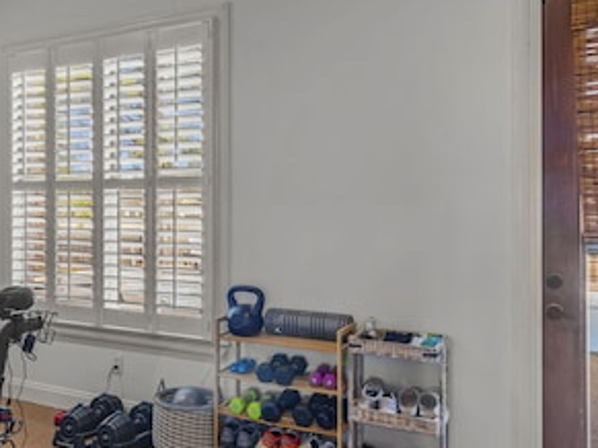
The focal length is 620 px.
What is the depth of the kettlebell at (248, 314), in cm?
330.5
